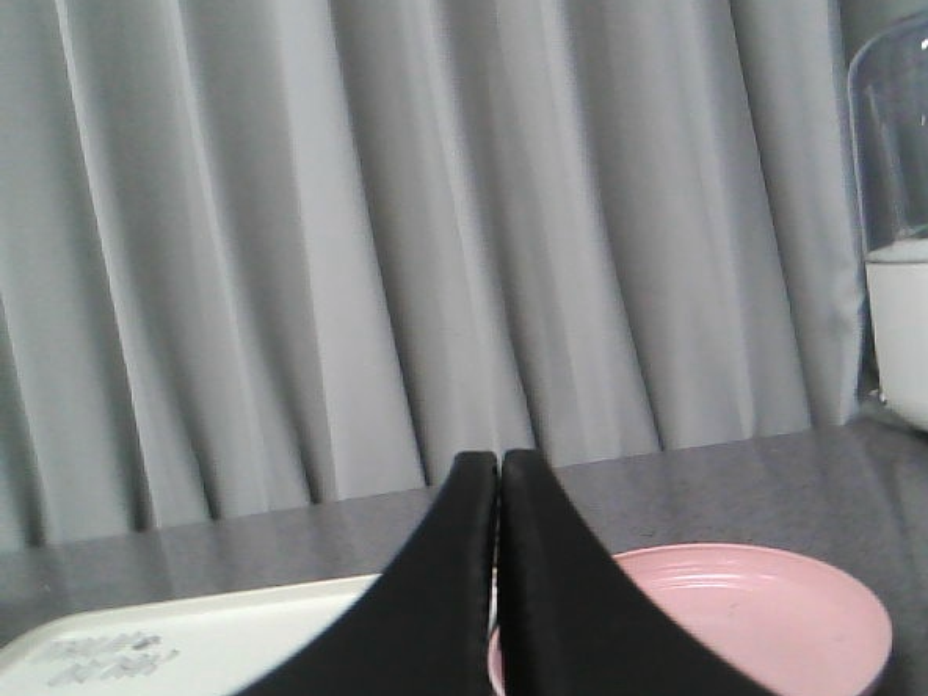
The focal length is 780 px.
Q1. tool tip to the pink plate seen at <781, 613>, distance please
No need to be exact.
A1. Approximately 37 cm.

